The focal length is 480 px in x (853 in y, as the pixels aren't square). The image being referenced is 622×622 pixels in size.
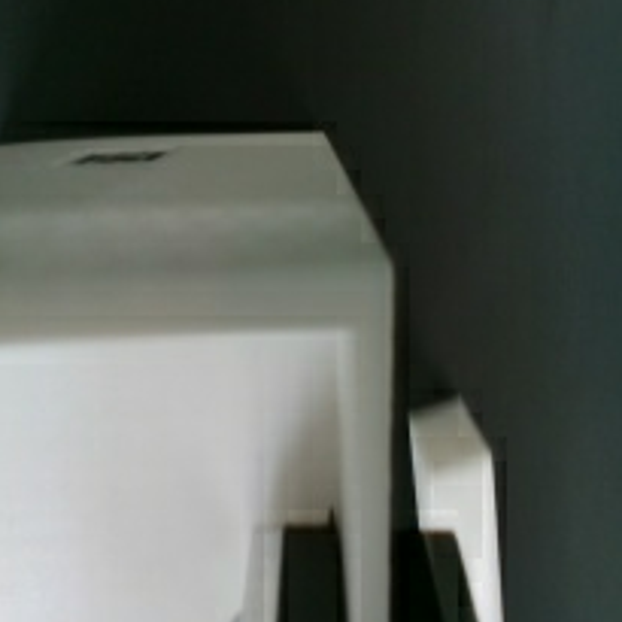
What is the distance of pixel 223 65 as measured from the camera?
0.170 metres

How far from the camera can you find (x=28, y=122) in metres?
0.169

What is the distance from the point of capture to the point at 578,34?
0.173 meters

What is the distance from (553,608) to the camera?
0.676 feet

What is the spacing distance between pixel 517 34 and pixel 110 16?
14.3cm

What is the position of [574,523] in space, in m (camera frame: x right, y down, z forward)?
(0.111, 0.050, 0.201)

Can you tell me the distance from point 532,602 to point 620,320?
2.96 inches

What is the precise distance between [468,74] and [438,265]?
1.60 inches

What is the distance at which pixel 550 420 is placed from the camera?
0.194 metres

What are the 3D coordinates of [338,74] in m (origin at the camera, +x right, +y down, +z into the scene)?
(0.010, -0.048, 0.172)

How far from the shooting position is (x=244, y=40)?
6.66 inches

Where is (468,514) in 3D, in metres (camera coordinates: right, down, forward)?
(0.054, 0.039, 0.163)

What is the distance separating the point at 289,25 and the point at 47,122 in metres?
0.087

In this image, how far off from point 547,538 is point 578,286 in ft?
0.201

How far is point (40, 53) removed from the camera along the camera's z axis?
0.166 meters

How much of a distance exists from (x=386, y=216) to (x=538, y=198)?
0.057 m

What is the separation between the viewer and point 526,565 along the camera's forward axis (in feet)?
0.664

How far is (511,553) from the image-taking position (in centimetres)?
20.1
